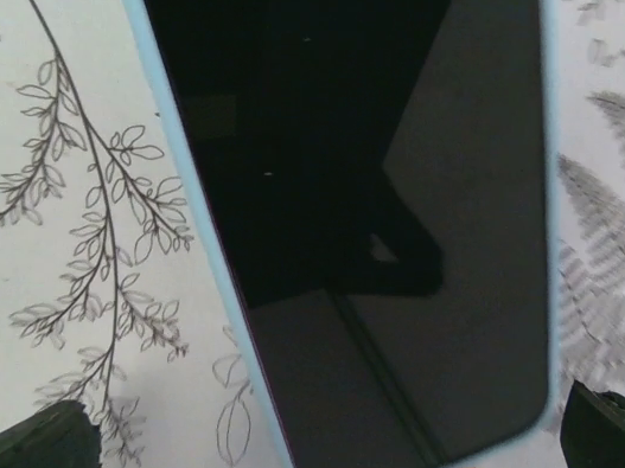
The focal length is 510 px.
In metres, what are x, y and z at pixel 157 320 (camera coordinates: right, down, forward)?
(-0.034, 0.019, 0.111)

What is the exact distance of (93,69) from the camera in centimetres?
9.2

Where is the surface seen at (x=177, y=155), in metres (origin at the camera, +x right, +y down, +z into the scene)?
(-0.026, -0.015, 0.099)

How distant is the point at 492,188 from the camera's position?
107mm

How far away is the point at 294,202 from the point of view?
3.81 inches

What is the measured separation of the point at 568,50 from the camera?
0.112 m

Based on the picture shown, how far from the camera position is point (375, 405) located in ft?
0.391

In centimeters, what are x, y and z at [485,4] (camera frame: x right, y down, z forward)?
(3.2, -4.3, 9.4)

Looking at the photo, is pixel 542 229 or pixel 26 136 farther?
pixel 542 229

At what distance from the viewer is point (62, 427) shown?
8.6 centimetres

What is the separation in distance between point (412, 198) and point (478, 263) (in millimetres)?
24

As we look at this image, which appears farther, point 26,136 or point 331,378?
point 331,378

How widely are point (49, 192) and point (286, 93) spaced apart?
0.048 metres

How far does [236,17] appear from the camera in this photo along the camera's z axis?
84mm

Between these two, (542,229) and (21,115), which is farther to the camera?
(542,229)

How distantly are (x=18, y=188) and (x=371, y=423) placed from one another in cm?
9.1

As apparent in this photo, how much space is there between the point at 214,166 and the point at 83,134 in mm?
26

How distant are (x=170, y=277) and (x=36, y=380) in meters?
0.036

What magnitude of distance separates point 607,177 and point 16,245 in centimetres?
13.7

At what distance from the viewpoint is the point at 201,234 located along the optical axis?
106 mm

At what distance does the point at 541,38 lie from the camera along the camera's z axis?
10.0 cm
